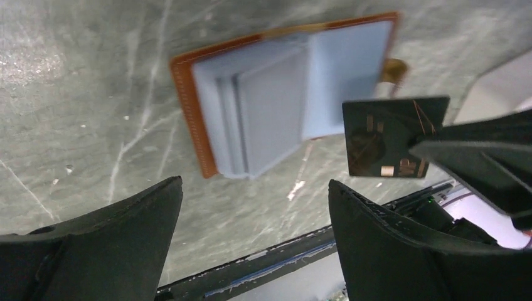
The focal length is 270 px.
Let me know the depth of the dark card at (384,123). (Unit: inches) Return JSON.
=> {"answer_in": 6.6}
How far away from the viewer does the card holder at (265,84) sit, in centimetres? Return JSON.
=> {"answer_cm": 16.0}
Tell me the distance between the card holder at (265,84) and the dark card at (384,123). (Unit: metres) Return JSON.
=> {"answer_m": 0.078}
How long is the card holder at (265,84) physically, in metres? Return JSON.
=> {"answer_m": 0.172}
